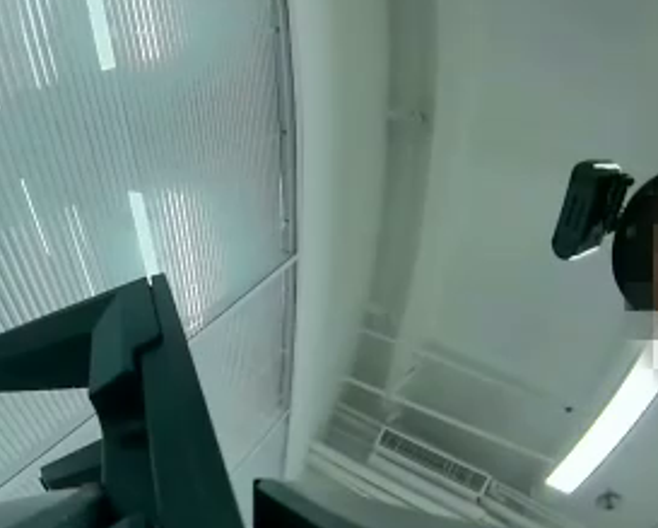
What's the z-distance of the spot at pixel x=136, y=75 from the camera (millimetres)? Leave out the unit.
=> 708
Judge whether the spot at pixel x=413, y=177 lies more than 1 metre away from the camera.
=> Yes.
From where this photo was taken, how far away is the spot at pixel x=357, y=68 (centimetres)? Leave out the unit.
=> 171.2
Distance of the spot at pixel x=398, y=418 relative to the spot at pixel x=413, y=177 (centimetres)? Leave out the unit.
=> 180.1
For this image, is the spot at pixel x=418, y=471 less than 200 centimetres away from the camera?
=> No.
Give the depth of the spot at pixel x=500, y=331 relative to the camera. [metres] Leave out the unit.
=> 2.348
